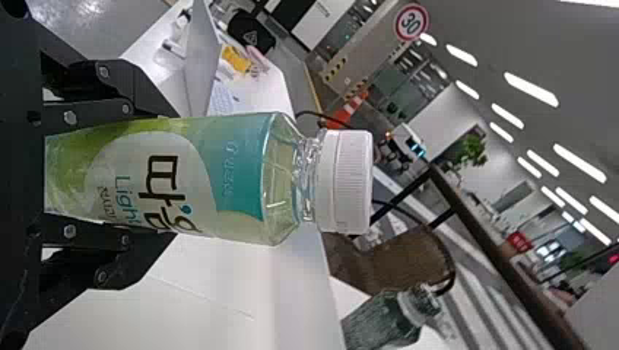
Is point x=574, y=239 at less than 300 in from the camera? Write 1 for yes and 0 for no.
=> 1
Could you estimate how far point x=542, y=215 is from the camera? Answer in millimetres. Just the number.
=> 5113
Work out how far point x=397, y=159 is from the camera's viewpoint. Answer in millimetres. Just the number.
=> 5478
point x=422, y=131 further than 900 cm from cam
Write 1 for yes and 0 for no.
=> 0
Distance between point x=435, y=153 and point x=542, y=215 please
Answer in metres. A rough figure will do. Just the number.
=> 1.94
